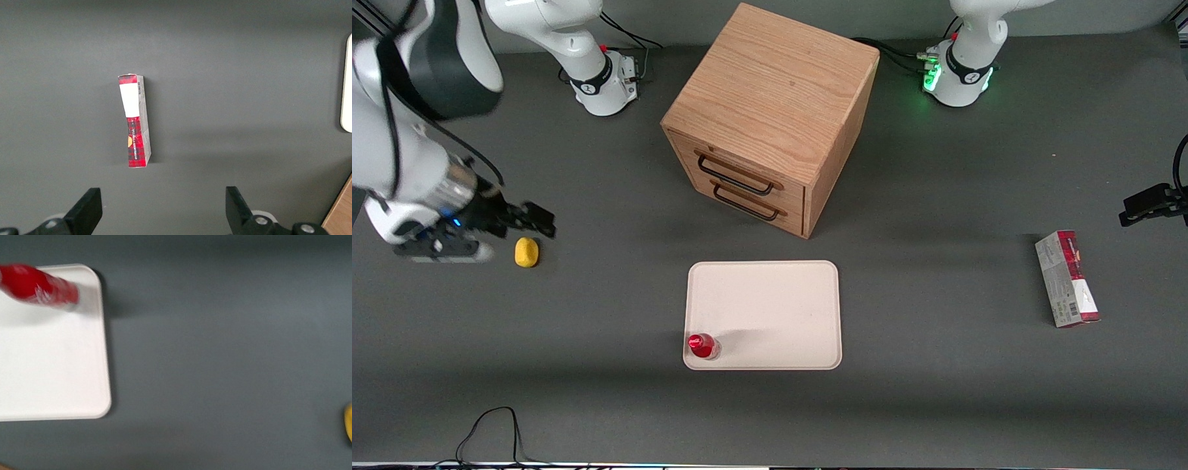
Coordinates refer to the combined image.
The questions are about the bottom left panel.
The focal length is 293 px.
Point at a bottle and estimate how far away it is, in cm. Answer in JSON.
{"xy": [30, 284], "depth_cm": 37.8}
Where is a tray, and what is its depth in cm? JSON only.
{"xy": [34, 366], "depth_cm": 51.8}
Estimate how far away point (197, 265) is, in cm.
48.6
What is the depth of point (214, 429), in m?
0.523
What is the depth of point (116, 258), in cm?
49.1
